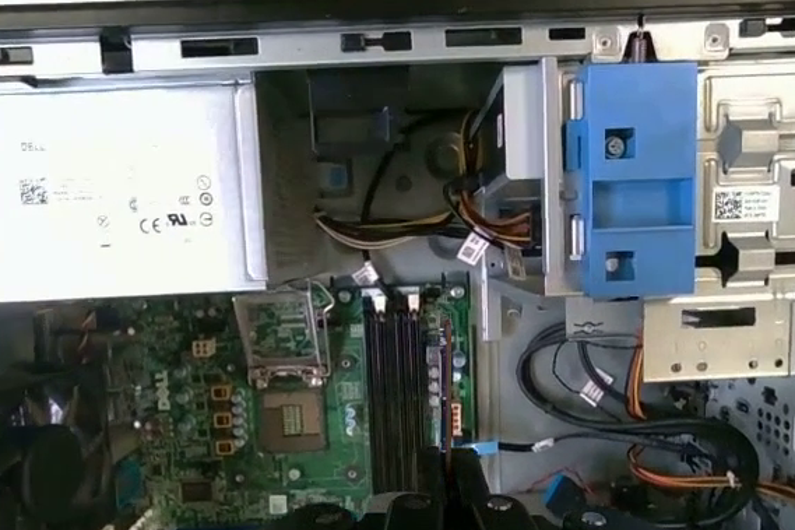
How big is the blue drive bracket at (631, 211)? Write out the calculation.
Physical size ≈ 8.1 cm
Endpoints: (631, 65), (631, 295)
Size in pixels = 295 - 65 = 230 px
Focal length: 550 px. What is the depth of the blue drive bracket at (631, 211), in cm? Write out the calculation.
Distance = focal length × physical size / size in pixels = 550 × 8.1 / 230 = 19.4 cm
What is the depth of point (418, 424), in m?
0.359
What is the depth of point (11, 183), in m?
0.206
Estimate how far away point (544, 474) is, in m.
0.381
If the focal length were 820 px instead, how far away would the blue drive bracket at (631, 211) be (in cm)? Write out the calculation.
Distance = focal length × physical size / size in pixels = 820 × 8.1 / 230 = 28.9 cm
